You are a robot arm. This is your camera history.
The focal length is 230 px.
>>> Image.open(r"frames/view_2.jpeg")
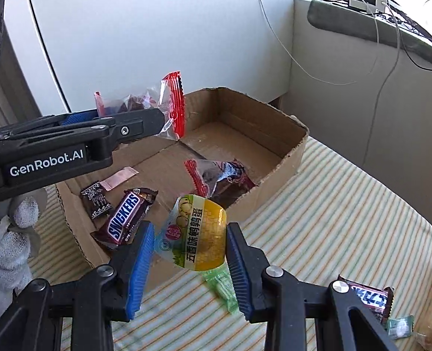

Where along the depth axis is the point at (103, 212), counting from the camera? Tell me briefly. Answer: Approximately 9.2 in.
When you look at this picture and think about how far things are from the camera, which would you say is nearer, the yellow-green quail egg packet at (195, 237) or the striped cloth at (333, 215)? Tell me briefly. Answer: Going with the yellow-green quail egg packet.
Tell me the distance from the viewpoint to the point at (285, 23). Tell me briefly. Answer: Roughly 19.9 in.
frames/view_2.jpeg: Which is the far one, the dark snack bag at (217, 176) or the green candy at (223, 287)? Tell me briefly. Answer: The farther one is the dark snack bag.
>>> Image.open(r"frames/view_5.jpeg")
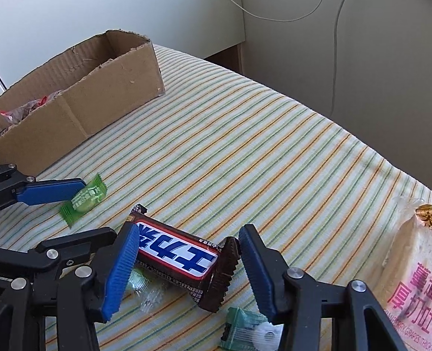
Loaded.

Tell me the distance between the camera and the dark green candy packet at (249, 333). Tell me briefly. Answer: Around 3.8 in.
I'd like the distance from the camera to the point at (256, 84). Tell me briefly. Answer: 9.2 in from the camera.
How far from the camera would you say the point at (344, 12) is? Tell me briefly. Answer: About 12.7 in.
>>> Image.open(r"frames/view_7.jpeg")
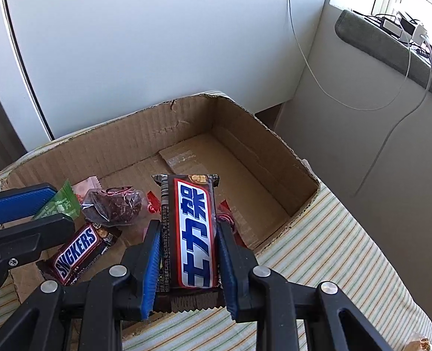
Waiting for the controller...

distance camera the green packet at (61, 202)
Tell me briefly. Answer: I'd estimate 4.4 in.
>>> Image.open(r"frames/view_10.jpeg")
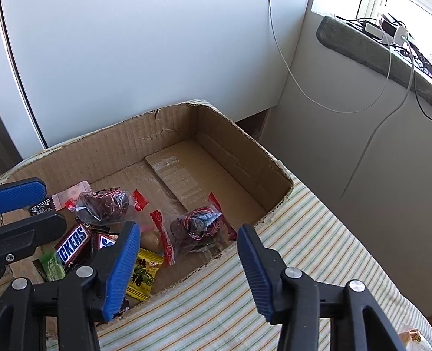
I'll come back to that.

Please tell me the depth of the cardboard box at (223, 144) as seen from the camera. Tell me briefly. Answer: It's roughly 11.2 in from the lens.
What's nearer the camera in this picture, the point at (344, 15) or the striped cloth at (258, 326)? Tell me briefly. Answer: Looks like the striped cloth at (258, 326).
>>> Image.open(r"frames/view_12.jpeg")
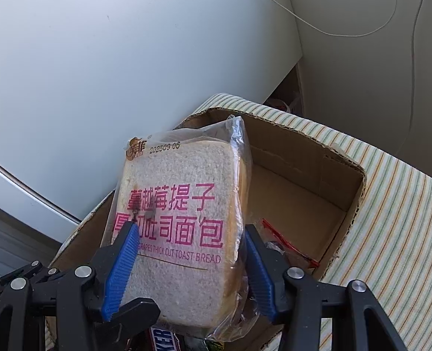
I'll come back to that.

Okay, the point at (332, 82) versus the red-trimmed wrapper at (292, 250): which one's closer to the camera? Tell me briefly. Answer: The closer one is the red-trimmed wrapper at (292, 250).
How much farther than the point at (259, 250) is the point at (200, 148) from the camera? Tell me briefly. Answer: The gap is 1.0 in.
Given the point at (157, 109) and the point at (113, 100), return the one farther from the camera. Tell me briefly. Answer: The point at (157, 109) is the more distant one.
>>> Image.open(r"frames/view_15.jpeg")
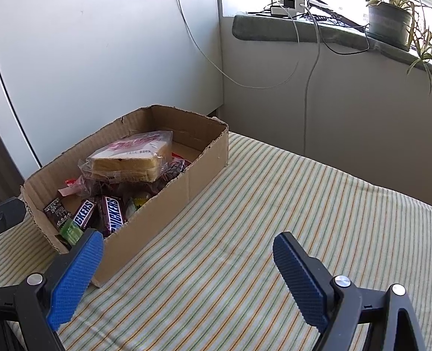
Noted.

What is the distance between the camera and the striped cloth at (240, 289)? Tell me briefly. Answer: Approximately 8.0 in.
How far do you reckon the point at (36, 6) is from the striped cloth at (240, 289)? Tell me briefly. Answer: Close to 18.8 in.
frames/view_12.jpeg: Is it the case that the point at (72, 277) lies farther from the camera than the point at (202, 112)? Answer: Nope
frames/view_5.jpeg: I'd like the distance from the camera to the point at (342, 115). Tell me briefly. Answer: It's 19.3 in away.
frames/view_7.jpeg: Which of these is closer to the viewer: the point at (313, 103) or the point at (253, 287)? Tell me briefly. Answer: The point at (253, 287) is closer to the camera.
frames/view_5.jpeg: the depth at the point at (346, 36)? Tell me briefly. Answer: Approximately 14.1 in.
